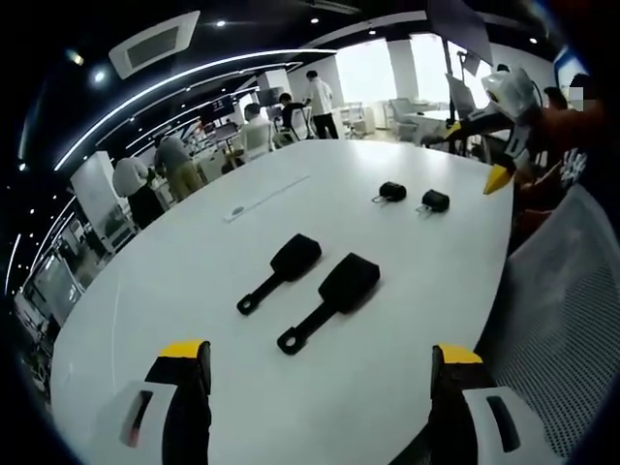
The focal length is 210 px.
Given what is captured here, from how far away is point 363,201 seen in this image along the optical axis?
0.45m

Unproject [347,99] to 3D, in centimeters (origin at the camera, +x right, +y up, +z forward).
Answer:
(65.4, 333.3, 367.5)

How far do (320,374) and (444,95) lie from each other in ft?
14.67

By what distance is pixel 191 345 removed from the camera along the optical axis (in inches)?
3.36

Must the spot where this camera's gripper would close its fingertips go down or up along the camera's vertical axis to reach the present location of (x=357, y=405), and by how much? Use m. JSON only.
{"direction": "down", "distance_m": 0.108}

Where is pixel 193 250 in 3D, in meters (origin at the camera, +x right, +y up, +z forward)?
(-0.331, -0.005, 0.474)

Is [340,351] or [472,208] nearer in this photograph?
[340,351]

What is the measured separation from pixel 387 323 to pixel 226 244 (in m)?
0.39

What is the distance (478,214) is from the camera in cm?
33.2

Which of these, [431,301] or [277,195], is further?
[277,195]

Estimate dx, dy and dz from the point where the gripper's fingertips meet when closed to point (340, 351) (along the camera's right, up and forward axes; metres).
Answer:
(0.023, -0.064, 0.107)

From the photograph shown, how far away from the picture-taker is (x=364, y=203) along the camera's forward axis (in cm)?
44.2

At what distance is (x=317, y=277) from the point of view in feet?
1.04

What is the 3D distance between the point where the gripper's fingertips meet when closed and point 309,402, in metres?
0.13

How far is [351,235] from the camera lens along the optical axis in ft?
1.22

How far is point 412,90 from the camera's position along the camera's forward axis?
2838 mm

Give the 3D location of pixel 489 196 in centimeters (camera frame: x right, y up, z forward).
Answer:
(42.8, 13.0, 36.6)

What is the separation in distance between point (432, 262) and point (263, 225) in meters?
0.37

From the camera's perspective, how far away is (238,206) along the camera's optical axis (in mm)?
598

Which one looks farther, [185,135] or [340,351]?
[185,135]

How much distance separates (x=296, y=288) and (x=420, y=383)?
0.721ft

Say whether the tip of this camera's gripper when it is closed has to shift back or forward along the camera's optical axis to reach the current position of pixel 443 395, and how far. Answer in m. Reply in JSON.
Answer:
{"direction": "back", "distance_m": 0.061}

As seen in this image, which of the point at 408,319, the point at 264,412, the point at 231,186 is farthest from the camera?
the point at 231,186

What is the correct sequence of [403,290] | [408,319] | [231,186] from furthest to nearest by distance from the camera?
[231,186] > [403,290] > [408,319]

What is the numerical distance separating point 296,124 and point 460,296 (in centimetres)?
322.3

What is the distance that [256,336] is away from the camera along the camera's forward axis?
0.850 feet

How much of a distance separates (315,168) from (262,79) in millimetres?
4992
